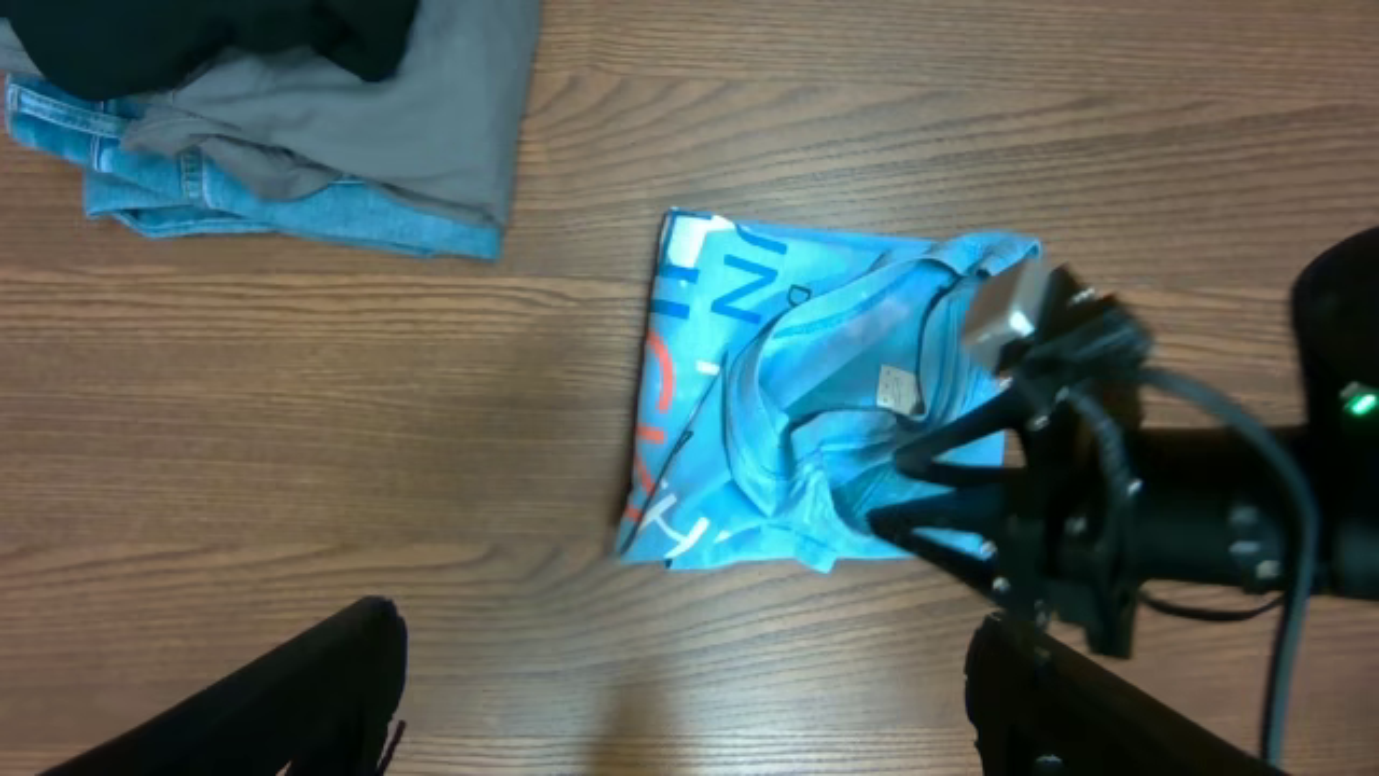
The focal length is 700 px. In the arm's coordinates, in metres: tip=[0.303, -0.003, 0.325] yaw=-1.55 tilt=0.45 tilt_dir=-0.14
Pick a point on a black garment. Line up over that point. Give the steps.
Black garment: at (113, 50)
Spot straight below the gripper: (650, 443)
Offset right in the image: about -0.235 m
Offset up in the image: about 0.175 m
Image right, in the arm's axes = (cos(yaw), sin(yaw)) = (cos(-1.55), sin(-1.55)) = (0.021, -1.000)
Image up, in the arm's axes = (-sin(yaw), cos(yaw)) = (1.000, 0.021)
Move = offset right * image right + offset up * image up = -0.235 * (0.021, -1.000) + 0.175 * (1.000, 0.021) = (0.170, 0.239) m
New position = tip + move = (0.303, -0.003) + (0.170, 0.239) = (0.473, 0.236) m
Distance to move = sqrt(0.170^2 + 0.239^2) = 0.293 m
Lined up already (within 0.02 m)? 0.293 >= 0.02, so no
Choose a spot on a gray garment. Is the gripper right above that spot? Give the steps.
Gray garment: at (294, 126)
Spot straight below the gripper: (650, 443)
Offset right in the image: about -0.178 m
Offset up in the image: about 0.158 m
Image right, in the arm's axes = (cos(yaw), sin(yaw)) = (cos(-1.55), sin(-1.55)) = (0.021, -1.000)
Image up, in the arm's axes = (-sin(yaw), cos(yaw)) = (1.000, 0.021)
Move = offset right * image right + offset up * image up = -0.178 * (0.021, -1.000) + 0.158 * (1.000, 0.021) = (0.154, 0.181) m
New position = tip + move = (0.303, -0.003) + (0.154, 0.181) = (0.457, 0.178) m
Distance to move = sqrt(0.154^2 + 0.181^2) = 0.238 m
Lined up (within 0.02 m)? 0.238 >= 0.02, so no
